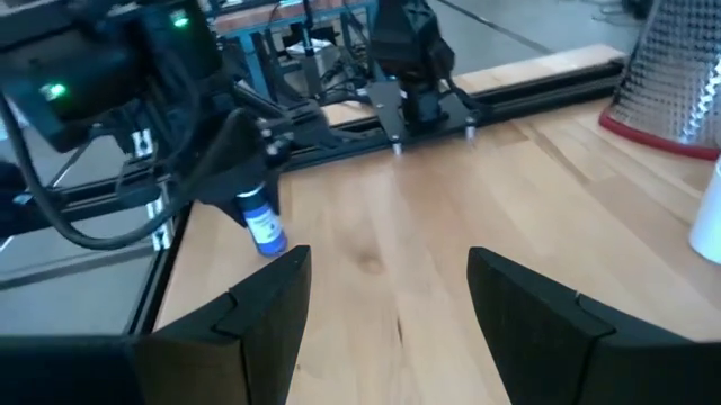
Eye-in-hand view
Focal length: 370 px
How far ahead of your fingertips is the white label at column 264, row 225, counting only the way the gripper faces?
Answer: 246 mm
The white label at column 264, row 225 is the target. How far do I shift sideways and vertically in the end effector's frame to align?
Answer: Left by 108 mm and down by 100 mm
